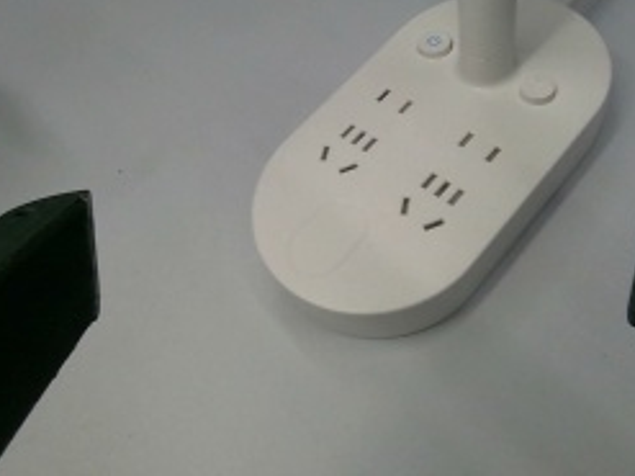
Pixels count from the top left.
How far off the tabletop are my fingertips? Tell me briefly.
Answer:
The drop is 0.125 m.
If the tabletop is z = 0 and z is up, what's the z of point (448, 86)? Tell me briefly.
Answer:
Its height is 0.031 m.
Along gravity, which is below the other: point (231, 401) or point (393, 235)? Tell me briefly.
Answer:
Point (231, 401) is lower.
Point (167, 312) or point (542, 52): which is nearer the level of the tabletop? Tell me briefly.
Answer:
It's point (167, 312).
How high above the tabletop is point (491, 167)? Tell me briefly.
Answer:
It's 0.031 m up.
